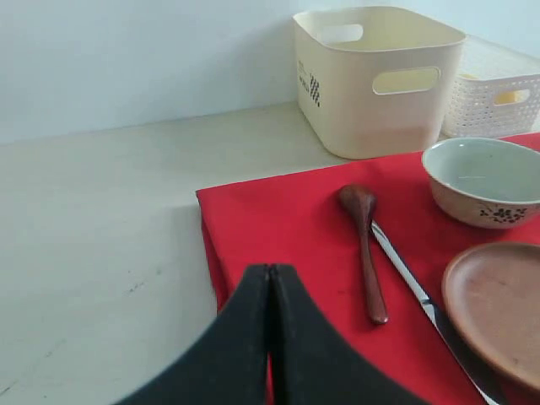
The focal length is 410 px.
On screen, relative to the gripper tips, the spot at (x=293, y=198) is higher.
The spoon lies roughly 12.6 inches from the fingertips.
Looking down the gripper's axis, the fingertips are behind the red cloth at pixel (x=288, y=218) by 11.1 inches.
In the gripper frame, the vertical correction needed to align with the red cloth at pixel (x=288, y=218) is 4.3 inches down.
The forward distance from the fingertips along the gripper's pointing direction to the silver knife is 4.5 inches.
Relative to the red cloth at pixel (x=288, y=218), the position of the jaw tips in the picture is lower.
